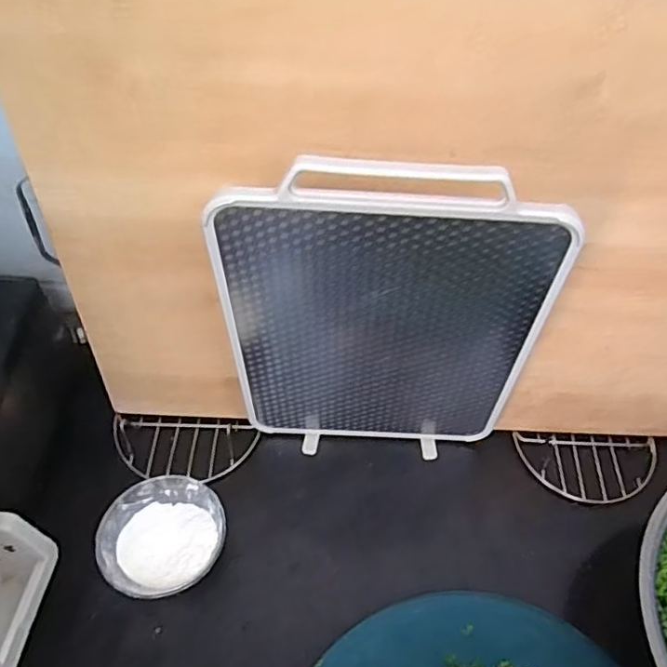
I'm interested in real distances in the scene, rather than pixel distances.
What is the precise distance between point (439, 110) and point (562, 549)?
488mm

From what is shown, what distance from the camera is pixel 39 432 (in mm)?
643

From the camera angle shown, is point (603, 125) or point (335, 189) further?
point (603, 125)

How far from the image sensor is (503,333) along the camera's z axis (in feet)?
1.700

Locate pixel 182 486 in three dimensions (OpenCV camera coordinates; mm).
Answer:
(-160, 165, 611)

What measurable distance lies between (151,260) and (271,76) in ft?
0.704

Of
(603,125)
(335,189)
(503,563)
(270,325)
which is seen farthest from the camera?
(503,563)

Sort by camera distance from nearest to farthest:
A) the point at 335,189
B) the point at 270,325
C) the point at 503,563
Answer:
the point at 335,189 < the point at 270,325 < the point at 503,563

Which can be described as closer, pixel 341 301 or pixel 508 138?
pixel 508 138

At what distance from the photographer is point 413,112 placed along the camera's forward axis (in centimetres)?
45.0

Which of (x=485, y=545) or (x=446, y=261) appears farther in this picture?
(x=485, y=545)

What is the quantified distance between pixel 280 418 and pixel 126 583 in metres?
0.232

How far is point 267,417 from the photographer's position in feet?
2.191

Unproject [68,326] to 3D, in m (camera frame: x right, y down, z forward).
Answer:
(-0.314, -0.007, 0.699)

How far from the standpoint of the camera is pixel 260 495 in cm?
63.8

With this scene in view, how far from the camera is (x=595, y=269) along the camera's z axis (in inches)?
20.54

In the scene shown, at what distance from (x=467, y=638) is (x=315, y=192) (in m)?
0.447

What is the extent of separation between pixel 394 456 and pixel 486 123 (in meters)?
0.393

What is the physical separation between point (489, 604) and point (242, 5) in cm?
57.3

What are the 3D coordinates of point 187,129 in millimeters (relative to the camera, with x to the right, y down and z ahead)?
(-118, -165, 481)

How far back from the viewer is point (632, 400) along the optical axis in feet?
2.133

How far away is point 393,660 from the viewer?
0.532 meters

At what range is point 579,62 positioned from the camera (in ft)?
1.379
